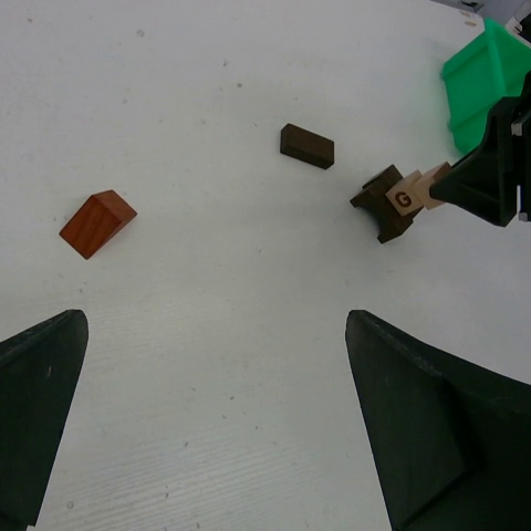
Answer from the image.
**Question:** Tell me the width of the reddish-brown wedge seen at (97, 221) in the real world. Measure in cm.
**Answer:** 3.3

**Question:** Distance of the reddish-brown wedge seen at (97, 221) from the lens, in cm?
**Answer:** 33.1

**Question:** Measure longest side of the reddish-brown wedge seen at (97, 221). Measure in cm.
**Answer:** 5.5

